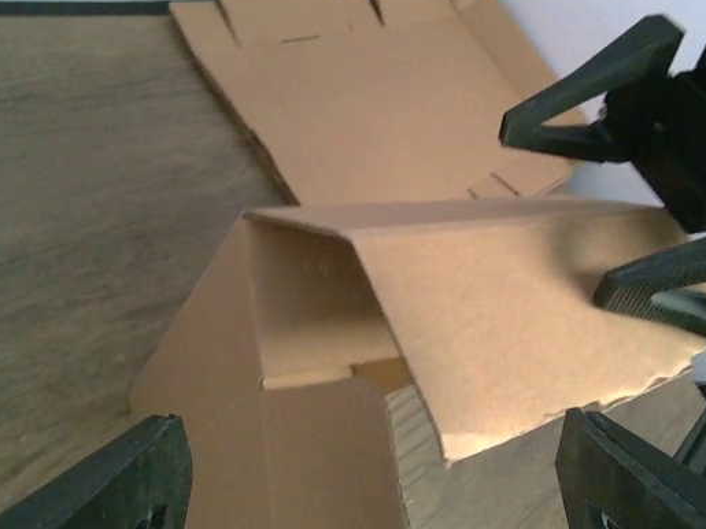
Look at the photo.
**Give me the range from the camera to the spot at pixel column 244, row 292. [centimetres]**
18.9cm

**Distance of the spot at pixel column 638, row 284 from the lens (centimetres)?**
15.8cm

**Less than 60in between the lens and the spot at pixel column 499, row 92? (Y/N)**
Y

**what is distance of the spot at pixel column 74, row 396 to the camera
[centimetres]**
37.4cm

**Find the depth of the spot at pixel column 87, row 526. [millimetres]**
65mm

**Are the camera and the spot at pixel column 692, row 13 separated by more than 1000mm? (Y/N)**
N

